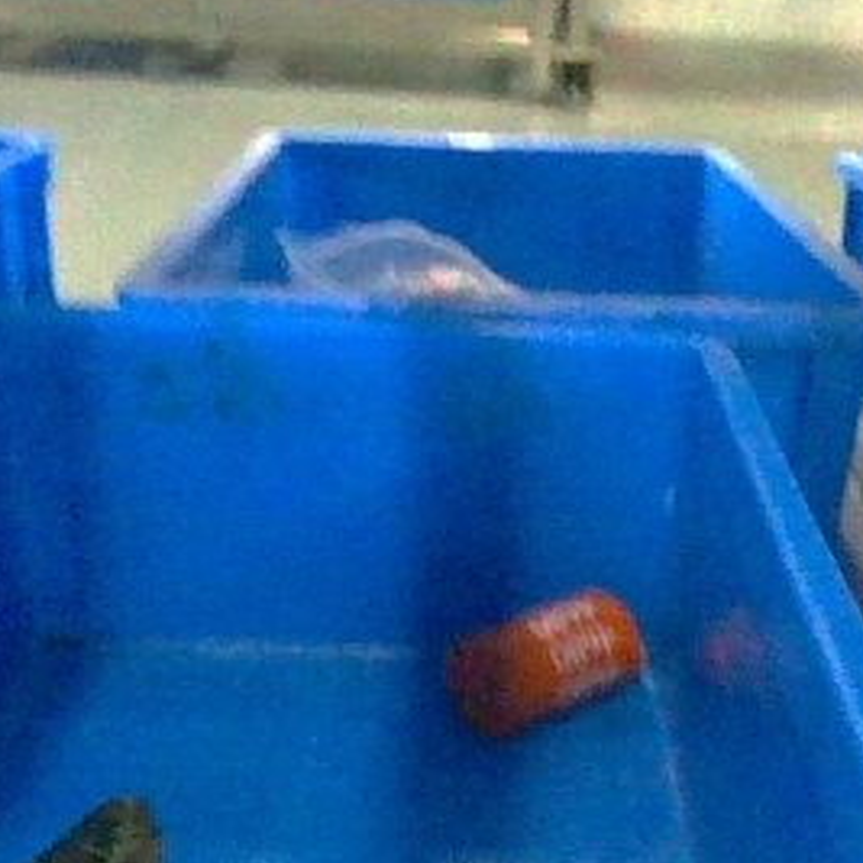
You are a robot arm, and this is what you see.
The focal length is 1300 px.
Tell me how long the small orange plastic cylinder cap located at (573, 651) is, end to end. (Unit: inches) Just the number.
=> 3.4
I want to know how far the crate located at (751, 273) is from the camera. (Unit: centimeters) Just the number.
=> 83.0
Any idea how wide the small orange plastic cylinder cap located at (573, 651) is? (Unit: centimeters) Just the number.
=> 4.3
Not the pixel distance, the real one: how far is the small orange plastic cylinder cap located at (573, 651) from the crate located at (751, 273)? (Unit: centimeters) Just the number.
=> 38.3
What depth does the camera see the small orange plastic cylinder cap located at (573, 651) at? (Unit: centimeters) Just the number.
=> 54.6
